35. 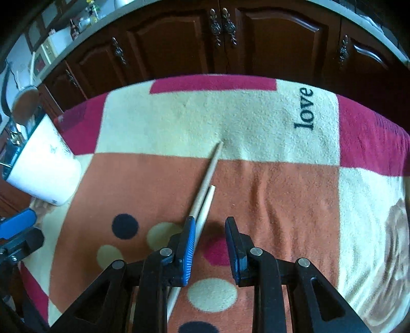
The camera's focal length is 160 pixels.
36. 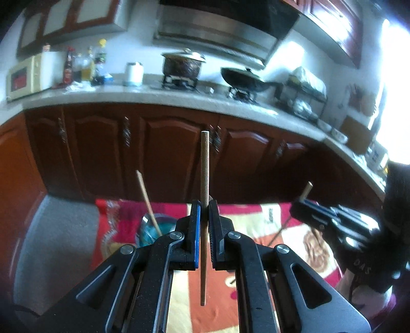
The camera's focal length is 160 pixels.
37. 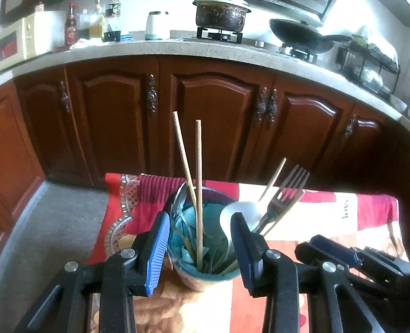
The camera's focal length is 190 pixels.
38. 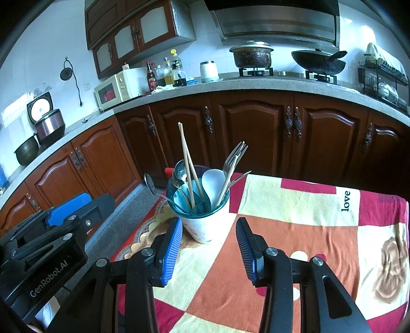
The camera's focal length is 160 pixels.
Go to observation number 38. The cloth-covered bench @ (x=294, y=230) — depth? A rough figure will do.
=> 0.32 m
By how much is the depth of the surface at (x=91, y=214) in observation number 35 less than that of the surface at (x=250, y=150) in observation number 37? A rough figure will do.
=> 0.64 m
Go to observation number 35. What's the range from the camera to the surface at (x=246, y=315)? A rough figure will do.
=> 0.09 m
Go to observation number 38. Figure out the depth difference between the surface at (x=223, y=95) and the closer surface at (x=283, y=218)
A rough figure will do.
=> 0.31 m
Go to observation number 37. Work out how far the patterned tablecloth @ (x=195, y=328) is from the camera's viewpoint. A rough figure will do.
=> 0.21 m
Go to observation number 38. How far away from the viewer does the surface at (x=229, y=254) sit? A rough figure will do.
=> 0.31 m
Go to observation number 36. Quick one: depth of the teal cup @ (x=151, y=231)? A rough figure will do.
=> 0.30 m
